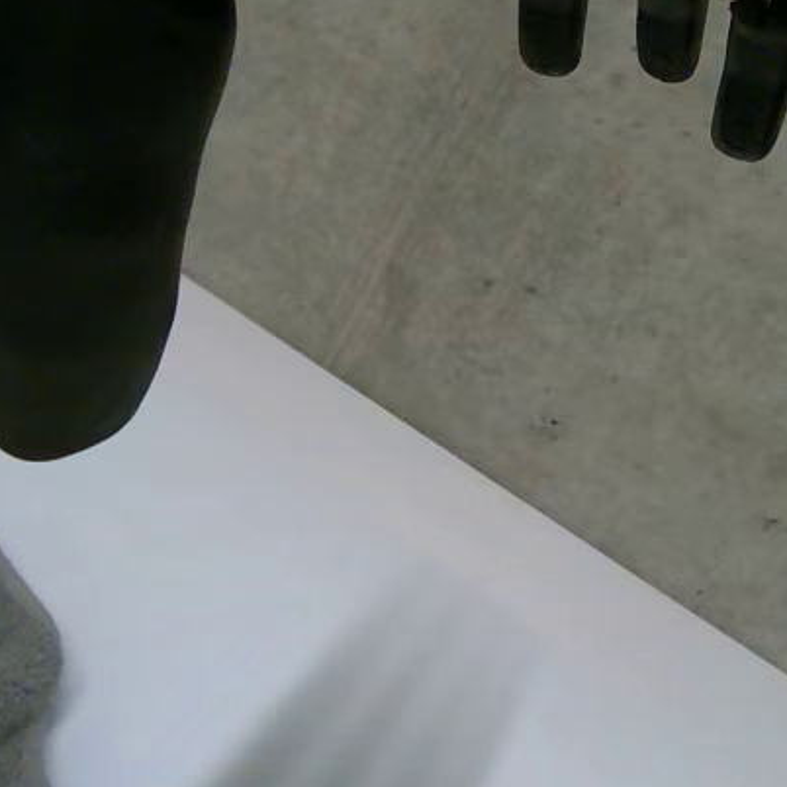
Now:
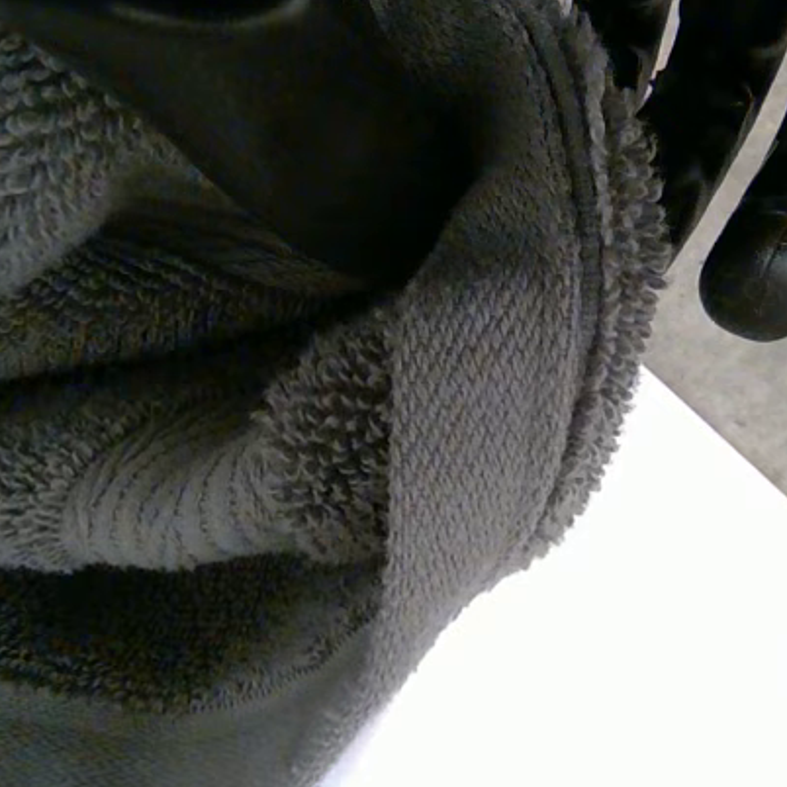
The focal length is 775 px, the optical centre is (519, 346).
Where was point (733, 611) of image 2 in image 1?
out of view
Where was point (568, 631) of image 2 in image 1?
out of view
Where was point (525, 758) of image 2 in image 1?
out of view
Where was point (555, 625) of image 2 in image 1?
out of view
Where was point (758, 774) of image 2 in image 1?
out of view
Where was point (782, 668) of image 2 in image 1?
out of view
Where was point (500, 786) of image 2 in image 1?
out of view
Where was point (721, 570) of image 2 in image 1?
out of view
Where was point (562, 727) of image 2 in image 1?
out of view
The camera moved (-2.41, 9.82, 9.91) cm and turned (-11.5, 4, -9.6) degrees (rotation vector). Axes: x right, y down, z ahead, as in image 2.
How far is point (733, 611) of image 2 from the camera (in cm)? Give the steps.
In image 1: out of view, so can't triangulate
Depth: about 40.7 cm
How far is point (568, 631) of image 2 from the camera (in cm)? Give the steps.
In image 1: out of view, so can't triangulate
Depth: about 29.9 cm
